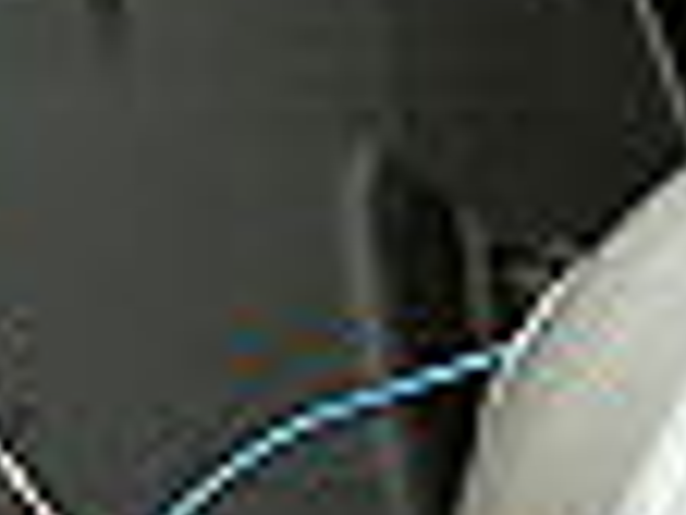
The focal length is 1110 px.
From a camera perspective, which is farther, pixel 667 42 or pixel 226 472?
pixel 667 42

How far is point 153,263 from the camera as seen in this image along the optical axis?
1.428 ft

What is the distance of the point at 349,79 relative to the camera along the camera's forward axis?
0.488 m

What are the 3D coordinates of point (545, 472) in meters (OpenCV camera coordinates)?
(0.030, 0.031, 0.168)

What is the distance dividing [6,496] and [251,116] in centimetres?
18.0

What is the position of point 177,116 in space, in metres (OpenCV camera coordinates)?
(-0.069, -0.059, 0.454)

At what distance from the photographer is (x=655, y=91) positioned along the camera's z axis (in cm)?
61.8

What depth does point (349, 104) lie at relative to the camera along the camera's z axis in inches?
19.09

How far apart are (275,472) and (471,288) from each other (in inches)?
4.74

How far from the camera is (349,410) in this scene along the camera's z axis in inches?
17.56

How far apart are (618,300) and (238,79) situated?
319mm

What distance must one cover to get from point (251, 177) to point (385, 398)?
105 millimetres

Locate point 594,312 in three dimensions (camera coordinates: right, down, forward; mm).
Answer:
(39, 8, 179)

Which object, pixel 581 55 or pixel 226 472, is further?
pixel 581 55

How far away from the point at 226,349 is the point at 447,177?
0.505 feet

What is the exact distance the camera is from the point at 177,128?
453 mm

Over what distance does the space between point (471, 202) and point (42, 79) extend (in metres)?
0.208

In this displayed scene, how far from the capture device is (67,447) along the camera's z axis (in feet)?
1.335

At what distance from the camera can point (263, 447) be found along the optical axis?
0.428 meters

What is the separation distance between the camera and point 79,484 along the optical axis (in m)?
0.405
